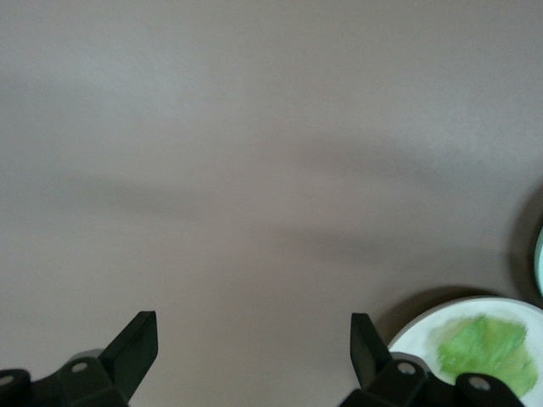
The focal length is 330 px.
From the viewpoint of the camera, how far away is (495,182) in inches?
13.46

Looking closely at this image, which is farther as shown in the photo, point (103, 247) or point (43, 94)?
point (103, 247)

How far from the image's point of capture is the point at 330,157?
0.34 meters

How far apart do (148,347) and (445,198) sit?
1.050 ft

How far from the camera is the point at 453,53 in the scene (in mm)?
311

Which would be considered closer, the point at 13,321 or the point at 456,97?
the point at 456,97

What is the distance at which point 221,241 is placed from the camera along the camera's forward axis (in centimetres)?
35.7

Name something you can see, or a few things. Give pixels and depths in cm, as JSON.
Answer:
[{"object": "lettuce", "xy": [484, 348], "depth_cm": 37.2}]

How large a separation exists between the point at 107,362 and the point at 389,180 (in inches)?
11.84

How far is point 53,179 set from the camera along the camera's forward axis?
1.120 feet

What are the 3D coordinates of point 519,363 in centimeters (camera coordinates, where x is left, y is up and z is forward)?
(-28.3, -18.0, 37.7)

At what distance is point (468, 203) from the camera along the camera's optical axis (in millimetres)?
347

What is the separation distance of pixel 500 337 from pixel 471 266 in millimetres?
89

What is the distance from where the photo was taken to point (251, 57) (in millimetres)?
312

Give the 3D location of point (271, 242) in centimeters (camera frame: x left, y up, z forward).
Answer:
(0.3, -3.9, 35.8)

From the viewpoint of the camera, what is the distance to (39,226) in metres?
0.35

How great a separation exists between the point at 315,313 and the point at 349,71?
263 mm

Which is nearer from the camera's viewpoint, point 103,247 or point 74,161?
point 74,161
